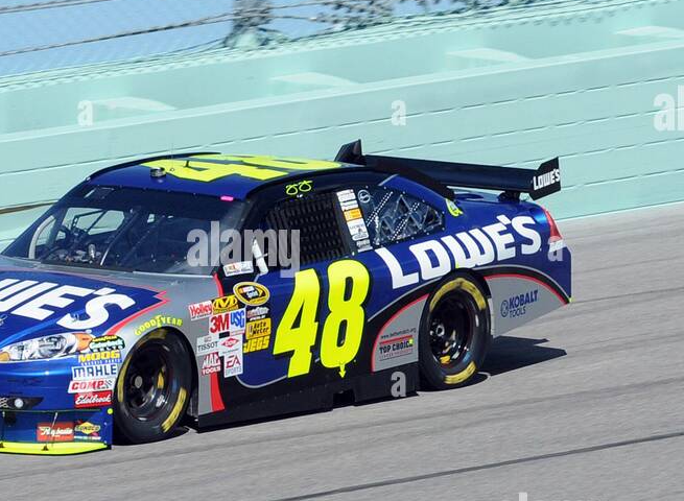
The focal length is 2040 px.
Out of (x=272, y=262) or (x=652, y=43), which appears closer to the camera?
(x=272, y=262)

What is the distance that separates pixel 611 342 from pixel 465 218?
1.27 metres

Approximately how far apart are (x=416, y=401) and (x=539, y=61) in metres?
5.81

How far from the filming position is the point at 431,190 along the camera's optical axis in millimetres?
11274

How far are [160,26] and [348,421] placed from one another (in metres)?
5.03

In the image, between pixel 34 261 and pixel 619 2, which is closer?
pixel 34 261

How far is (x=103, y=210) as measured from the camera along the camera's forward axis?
1053 centimetres

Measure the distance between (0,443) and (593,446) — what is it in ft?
9.00

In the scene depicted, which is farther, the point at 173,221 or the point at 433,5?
the point at 433,5

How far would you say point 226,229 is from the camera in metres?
10.1

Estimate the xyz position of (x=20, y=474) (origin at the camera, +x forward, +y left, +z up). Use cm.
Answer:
(916, 145, -101)

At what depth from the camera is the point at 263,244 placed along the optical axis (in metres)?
10.2

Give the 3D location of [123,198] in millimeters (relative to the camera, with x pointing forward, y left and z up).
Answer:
(10545, 1130, 268)

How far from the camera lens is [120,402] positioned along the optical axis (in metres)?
9.46

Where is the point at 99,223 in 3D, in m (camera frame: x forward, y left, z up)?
(10.50, 1.25, 0.14)

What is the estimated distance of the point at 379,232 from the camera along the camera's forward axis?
35.4 feet

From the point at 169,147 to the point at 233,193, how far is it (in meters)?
3.87

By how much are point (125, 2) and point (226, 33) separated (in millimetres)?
1260

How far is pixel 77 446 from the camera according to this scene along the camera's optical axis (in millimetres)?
9294

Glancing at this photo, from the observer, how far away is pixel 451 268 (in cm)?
1090

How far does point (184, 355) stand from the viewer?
9.69 m
